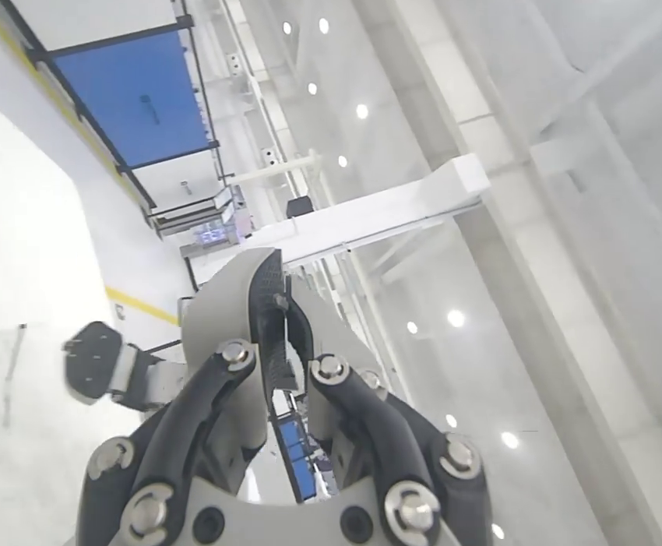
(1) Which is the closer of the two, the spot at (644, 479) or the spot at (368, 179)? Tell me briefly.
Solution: Closer: the spot at (644, 479)
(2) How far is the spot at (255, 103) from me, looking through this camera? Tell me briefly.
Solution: Roughly 16.0ft from the viewpoint.
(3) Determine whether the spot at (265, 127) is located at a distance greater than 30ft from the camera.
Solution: No.
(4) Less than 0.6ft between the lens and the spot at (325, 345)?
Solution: Yes.
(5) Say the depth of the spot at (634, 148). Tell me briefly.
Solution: About 7.1ft from the camera.
